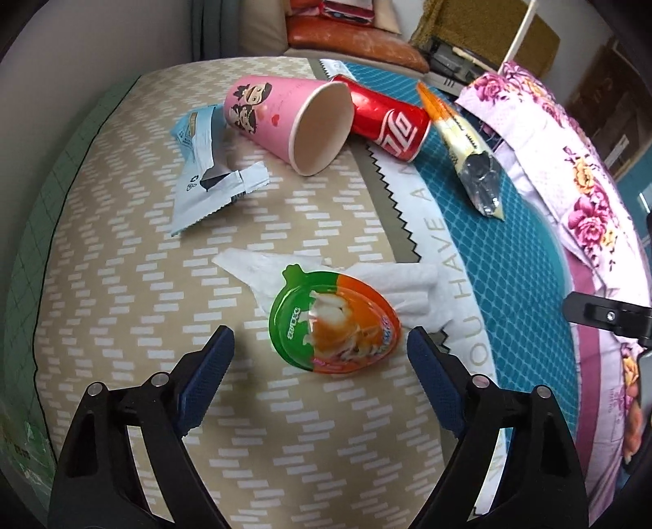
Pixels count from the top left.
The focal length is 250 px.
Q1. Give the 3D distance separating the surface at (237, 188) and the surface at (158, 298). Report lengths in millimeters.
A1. About 80 millimetres

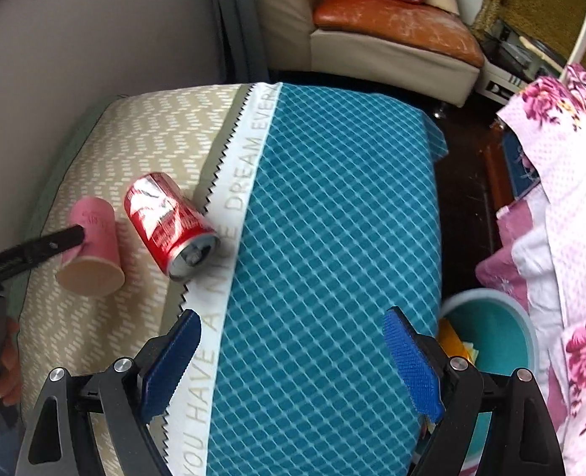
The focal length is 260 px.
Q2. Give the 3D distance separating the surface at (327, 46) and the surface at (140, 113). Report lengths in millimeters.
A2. About 736 millimetres

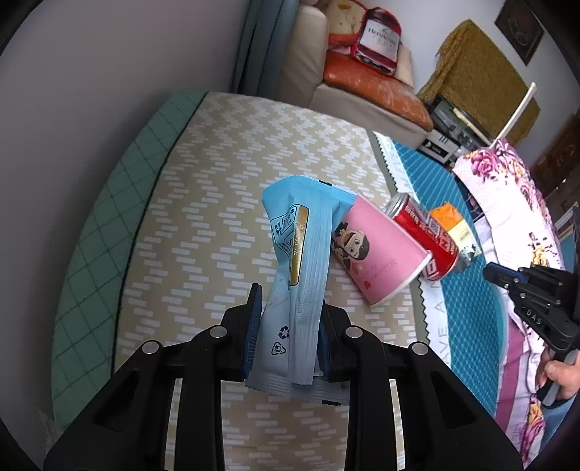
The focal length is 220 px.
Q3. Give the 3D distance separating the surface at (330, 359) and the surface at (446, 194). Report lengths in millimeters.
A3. About 417 millimetres

